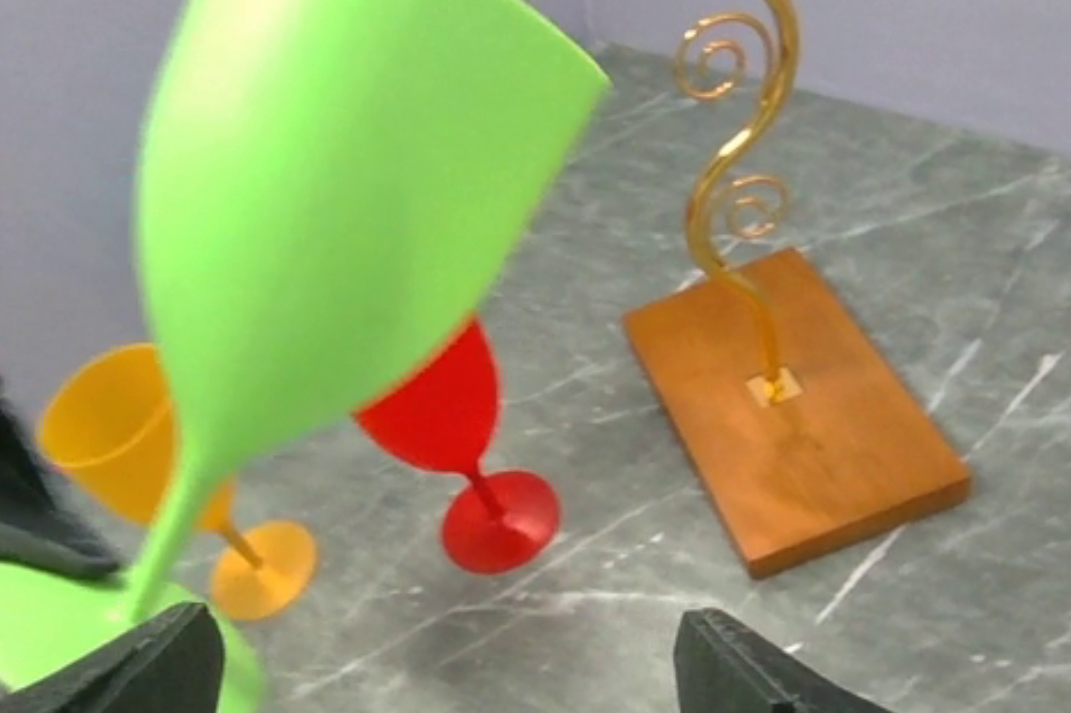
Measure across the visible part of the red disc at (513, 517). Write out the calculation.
True span ≈ 7.1 cm
Edges: (447, 551), (554, 497)
Apparent span = √((554 − 447)² + (551 − 497)²) = 120 px
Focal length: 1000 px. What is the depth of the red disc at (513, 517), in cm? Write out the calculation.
Distance from the camera = focal length × true span / apparent span = 1000 × 7.1 / 120 = 59.2 cm
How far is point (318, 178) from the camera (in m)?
0.177
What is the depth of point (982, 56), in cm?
64.6
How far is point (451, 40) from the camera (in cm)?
17.2
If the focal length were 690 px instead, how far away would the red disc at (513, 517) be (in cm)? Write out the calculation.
Distance from the camera = focal length × true span / apparent span = 690 × 7.1 / 120 = 40.8 cm
